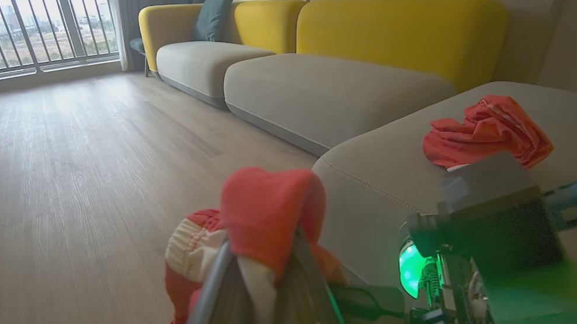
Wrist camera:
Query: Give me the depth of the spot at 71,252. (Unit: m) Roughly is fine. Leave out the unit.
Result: 0.8
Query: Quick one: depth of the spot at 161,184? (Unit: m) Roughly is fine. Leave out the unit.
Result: 1.2
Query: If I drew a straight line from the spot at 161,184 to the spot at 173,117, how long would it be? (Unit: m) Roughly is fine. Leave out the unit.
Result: 0.8
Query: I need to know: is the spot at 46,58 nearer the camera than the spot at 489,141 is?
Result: No
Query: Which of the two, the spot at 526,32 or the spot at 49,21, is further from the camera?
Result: spot at 49,21
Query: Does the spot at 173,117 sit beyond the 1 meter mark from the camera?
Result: Yes
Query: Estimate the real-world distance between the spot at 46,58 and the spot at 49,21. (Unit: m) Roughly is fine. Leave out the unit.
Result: 0.4
